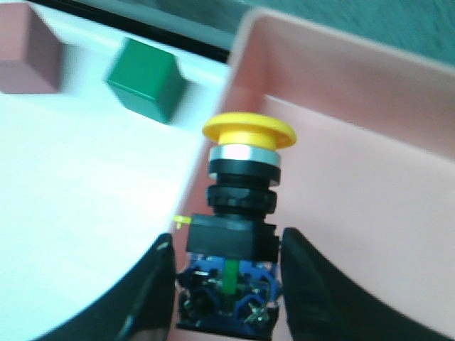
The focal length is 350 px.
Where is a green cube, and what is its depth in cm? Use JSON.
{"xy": [146, 79], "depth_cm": 30.2}
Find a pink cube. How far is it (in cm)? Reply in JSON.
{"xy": [30, 49], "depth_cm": 31.4}
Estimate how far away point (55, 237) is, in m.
0.316
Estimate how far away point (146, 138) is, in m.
0.341
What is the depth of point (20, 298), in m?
0.301
